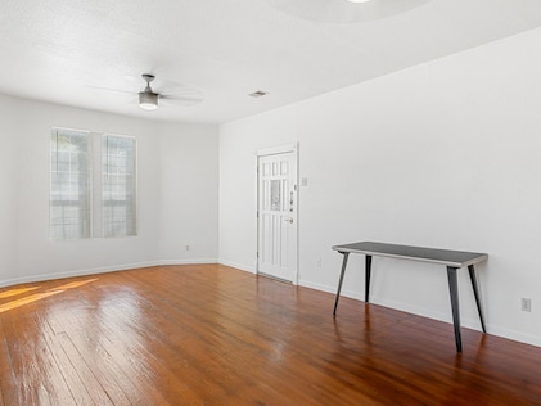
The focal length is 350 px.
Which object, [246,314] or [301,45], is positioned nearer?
[301,45]

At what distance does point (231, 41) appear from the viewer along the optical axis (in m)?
3.32

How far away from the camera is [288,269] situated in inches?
211

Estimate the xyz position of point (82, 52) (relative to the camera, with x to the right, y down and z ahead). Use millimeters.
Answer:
(-1787, -1475, 3734)

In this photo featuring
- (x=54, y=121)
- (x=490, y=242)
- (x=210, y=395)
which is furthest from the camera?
(x=54, y=121)

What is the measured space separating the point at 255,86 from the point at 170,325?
3.00m

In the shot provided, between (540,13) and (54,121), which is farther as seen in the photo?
(54,121)

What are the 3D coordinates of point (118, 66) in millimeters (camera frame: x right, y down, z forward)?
(-1588, -1475, 4058)

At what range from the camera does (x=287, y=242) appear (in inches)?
213

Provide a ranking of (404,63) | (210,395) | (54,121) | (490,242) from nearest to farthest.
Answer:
(210,395) < (490,242) < (404,63) < (54,121)

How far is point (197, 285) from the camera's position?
5.32m

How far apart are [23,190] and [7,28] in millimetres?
3097

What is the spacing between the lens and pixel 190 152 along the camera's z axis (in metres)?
7.09

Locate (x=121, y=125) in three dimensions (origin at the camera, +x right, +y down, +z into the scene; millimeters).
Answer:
(-2555, -1370, 6626)

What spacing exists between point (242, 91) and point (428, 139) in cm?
257

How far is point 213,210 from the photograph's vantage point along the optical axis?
7195 millimetres

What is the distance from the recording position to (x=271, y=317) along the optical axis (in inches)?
149

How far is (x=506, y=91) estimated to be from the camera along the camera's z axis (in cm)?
288

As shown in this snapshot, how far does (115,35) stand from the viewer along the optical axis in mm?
3300

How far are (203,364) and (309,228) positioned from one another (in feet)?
8.48

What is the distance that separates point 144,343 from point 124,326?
56cm

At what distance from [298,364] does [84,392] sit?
1.46m

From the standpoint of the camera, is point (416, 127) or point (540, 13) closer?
point (540, 13)
